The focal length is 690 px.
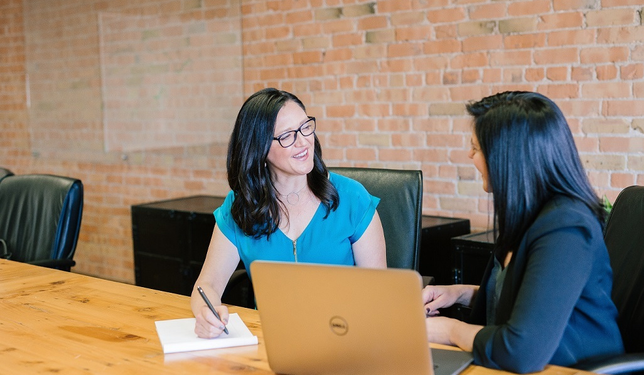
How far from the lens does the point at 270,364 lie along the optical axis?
137 cm

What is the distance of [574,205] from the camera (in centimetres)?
135

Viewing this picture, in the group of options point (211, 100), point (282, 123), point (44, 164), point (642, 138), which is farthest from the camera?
point (44, 164)

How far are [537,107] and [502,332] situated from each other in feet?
1.45

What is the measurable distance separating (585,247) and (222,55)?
10.1 feet

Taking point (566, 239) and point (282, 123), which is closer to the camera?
point (566, 239)

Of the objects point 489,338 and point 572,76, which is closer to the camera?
point 489,338

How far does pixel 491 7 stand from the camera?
3.05m

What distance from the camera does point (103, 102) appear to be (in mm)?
4770

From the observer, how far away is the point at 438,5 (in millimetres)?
3215

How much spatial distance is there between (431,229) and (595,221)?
5.51 ft

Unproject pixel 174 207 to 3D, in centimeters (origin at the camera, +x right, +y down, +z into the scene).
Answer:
(-81, 11, 379)

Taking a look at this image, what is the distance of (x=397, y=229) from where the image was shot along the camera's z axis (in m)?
2.23

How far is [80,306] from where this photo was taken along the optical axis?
1.90m

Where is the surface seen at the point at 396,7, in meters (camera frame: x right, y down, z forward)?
(0.36, -0.87, 3.35)

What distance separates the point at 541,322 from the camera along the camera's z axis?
1.28m

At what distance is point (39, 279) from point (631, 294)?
5.79 feet

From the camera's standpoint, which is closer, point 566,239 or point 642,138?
point 566,239

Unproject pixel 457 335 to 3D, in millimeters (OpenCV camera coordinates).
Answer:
(282, 309, 1445)

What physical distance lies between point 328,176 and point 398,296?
3.52 feet

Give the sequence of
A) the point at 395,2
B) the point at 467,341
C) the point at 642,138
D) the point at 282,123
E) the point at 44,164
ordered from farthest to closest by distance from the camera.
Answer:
the point at 44,164, the point at 395,2, the point at 642,138, the point at 282,123, the point at 467,341

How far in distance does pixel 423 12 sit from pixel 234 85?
1283 mm

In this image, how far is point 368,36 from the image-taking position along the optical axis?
11.4 feet
